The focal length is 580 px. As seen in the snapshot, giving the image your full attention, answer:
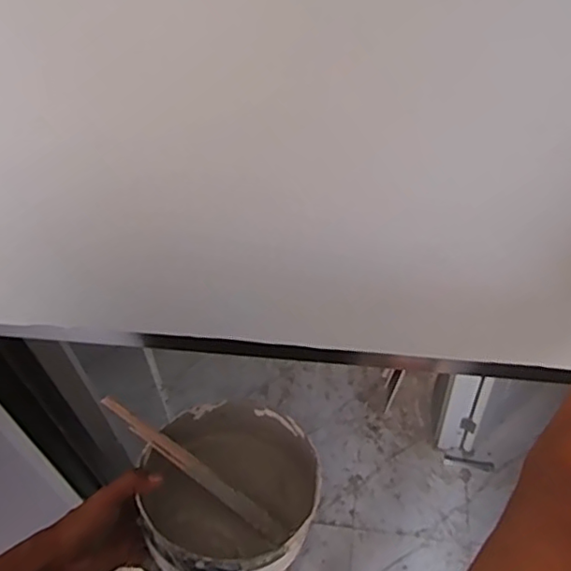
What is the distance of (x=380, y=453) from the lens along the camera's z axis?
2.568m

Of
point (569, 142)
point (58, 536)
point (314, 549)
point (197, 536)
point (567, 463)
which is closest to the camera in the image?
point (567, 463)

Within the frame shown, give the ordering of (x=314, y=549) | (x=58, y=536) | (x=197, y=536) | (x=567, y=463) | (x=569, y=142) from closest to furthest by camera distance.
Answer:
(x=567, y=463), (x=569, y=142), (x=58, y=536), (x=197, y=536), (x=314, y=549)

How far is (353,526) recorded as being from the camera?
7.791 feet

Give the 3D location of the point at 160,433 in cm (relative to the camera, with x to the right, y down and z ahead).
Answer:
(-12.8, 15.2, 60.7)

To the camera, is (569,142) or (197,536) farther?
(197,536)

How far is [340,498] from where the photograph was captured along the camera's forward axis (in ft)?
8.008

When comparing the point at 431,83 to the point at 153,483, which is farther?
the point at 153,483

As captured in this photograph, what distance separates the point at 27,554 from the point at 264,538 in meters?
0.218

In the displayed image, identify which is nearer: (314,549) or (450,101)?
(450,101)

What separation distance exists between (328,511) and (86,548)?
204.6 cm

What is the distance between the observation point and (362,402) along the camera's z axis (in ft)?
8.844

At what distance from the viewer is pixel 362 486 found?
8.109ft

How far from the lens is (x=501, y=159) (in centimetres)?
37.6

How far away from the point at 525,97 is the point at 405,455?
7.794 feet

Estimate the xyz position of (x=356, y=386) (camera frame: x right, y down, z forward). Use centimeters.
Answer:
(33.1, 47.0, 272.9)

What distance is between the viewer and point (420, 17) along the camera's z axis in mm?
354

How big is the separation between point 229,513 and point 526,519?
40.1cm

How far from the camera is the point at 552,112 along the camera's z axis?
1.134 ft

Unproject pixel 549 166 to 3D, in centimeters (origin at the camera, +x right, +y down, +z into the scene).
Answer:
(16.4, -7.4, 35.8)

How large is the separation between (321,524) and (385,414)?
1.826 feet

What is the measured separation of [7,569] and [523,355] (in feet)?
1.537

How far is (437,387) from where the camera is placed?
2.656 metres
